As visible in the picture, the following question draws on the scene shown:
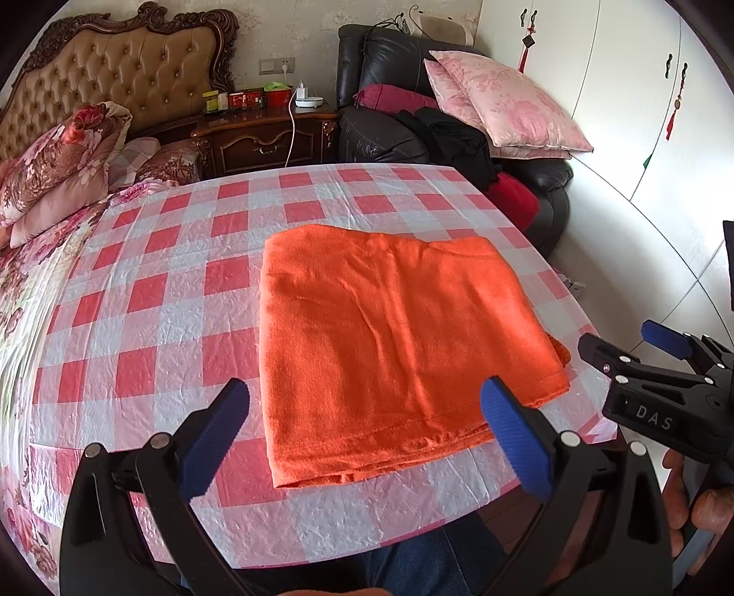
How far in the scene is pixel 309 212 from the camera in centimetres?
40.4

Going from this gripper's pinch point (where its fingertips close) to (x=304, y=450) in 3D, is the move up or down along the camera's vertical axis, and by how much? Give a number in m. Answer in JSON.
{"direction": "down", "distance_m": 0.072}

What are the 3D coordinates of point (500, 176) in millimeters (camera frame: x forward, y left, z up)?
(726, -405, 377)

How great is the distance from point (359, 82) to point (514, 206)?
2.749 feet

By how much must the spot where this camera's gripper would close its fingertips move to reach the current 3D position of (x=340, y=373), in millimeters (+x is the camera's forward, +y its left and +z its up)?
(93, 21, -24)

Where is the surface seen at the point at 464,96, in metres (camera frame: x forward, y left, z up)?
(0.794, -0.365, 0.757)

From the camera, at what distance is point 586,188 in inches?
32.80

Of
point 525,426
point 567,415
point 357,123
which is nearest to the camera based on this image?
point 525,426

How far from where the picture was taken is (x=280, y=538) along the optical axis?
0.152 metres

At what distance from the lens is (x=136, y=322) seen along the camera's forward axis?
0.817 ft

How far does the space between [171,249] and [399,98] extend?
0.957 metres

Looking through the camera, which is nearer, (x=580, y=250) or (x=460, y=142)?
(x=460, y=142)

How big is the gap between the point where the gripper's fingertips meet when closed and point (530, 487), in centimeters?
8.8

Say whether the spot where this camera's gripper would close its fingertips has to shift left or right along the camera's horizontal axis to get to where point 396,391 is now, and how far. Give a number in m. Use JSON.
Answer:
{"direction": "right", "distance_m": 0.025}

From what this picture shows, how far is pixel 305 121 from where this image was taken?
0.910 m

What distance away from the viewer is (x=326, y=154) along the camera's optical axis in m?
1.055

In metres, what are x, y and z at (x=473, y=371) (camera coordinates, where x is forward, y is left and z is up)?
(0.235, -0.096, -0.062)

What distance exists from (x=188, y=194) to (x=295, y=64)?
112.9 cm

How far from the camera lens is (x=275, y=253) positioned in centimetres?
28.5

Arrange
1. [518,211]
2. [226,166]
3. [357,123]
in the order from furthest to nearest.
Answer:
[226,166] > [357,123] > [518,211]

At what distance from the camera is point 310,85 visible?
1.109 meters

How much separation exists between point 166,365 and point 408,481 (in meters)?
0.250

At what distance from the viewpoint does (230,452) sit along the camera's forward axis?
0.620 ft

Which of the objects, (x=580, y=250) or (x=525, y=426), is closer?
(x=525, y=426)

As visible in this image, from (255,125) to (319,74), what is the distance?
0.580 metres

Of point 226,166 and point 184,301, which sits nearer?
point 184,301

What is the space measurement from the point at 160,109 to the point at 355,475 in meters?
1.558
